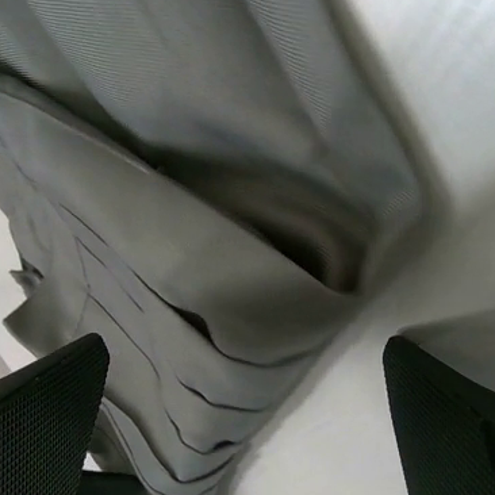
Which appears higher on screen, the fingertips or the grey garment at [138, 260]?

the grey garment at [138, 260]

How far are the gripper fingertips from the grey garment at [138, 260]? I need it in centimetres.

4.5

